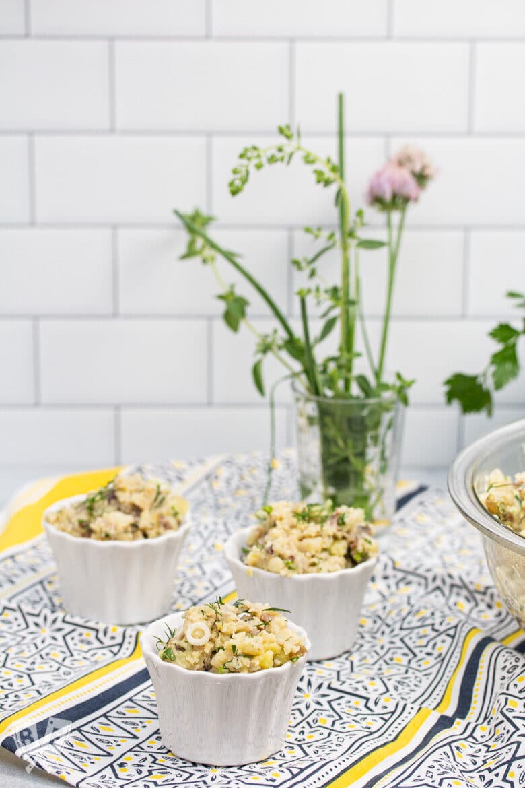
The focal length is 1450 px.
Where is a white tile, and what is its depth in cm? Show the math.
Pixel: (200, 85)
Edge pixels: (117, 85), (287, 85)
Size in pixels = 287 − 117 = 170 px
True size ≈ 13.9 cm
Depth = focal length × true size ÷ size in pixels = 1450 × 13.9 ÷ 170 = 118.6 cm
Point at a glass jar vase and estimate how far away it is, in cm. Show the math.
Pixel: (348, 450)
Edge pixels: (295, 381), (386, 524)
Size in pixels = √((386 − 295)² + (524 − 381)²) = 169 px
True size ≈ 12.3 cm
Depth = focal length × true size ÷ size in pixels = 1450 × 12.3 ÷ 169 = 105.5 cm
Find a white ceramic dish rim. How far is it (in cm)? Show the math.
Pixel: (208, 673)
Edge pixels: (140, 647), (303, 659)
Size in pixels = √((303 − 140)² + (659 − 647)²) = 163 px
True size ≈ 9.1 cm
Depth = focal length × true size ÷ size in pixels = 1450 × 9.1 ÷ 163 = 81.0 cm
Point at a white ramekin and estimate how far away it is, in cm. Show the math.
Pixel: (221, 705)
Edge pixels: (151, 678), (287, 727)
Size in pixels = √((287 − 151)² + (727 − 678)²) = 145 px
True size ≈ 7.8 cm
Depth = focal length × true size ÷ size in pixels = 1450 × 7.8 ÷ 145 = 78.0 cm
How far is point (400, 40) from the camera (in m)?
1.173
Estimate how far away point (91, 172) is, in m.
1.194
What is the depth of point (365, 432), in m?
1.038
